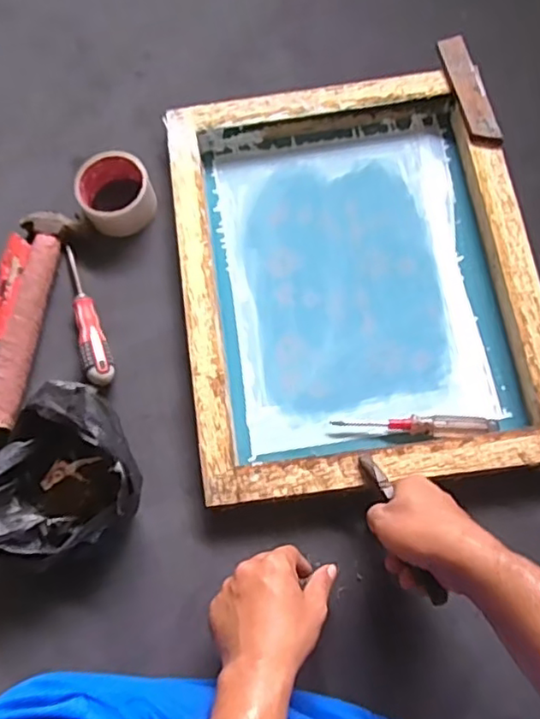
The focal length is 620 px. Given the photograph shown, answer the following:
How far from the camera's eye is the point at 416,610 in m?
0.591

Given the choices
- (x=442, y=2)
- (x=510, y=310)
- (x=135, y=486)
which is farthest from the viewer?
(x=442, y=2)

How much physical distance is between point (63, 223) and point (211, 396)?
0.278 m

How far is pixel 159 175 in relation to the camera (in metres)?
0.759

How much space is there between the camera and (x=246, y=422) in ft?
2.179

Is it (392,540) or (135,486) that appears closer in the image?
(392,540)

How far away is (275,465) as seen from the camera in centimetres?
61.2

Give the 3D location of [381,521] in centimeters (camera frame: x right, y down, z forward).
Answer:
(9.3, 13.6, 51.3)

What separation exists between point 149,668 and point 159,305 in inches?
15.29

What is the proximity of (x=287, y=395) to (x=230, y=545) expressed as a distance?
0.168m

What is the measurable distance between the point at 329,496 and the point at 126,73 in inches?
23.19

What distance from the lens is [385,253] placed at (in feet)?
2.344

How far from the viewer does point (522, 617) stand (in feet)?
1.331

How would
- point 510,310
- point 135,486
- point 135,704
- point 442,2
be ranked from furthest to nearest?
point 442,2 → point 510,310 → point 135,486 → point 135,704

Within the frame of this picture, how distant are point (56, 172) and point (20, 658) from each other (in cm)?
55.9

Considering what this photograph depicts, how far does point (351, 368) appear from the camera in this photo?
2.225 ft

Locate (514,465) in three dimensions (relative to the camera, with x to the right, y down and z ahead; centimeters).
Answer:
(23.6, 10.3, 59.6)

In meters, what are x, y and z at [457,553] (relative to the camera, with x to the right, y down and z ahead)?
(0.139, 0.144, 0.453)

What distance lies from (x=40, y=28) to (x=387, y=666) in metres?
0.865

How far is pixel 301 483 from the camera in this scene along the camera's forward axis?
60.7cm

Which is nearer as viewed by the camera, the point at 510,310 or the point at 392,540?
the point at 392,540

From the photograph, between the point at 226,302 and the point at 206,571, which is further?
the point at 226,302

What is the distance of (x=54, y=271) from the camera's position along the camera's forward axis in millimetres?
713
